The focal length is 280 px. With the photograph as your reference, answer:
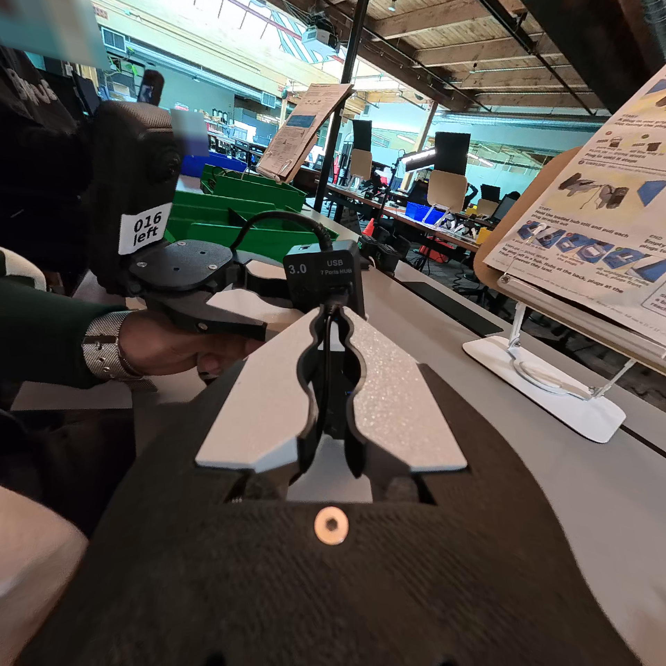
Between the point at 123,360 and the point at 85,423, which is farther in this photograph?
the point at 85,423

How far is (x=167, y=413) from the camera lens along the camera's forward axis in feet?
0.819

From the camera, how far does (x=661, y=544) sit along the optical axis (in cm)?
26.1

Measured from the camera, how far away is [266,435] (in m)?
0.070

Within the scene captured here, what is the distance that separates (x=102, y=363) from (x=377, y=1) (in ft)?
24.332

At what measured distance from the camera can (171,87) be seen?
4.981 metres

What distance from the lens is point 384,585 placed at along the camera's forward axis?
0.142ft

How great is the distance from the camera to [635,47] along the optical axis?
129.09 inches

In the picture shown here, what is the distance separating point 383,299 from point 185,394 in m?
0.443

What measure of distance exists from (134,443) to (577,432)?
21.64 inches

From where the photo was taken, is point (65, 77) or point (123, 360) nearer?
point (123, 360)

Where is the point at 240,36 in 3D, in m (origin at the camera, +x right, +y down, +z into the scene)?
(-1.617, -5.190, 4.886)

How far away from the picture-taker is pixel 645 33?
2.941 m

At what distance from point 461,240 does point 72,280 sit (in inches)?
78.75

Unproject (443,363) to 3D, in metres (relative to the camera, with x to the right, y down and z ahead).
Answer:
(0.175, 0.049, 0.444)

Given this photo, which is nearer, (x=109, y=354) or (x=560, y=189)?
(x=109, y=354)

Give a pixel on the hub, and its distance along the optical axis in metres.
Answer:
(322, 270), 0.169 metres

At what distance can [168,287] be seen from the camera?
0.169 m

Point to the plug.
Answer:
[336,304]
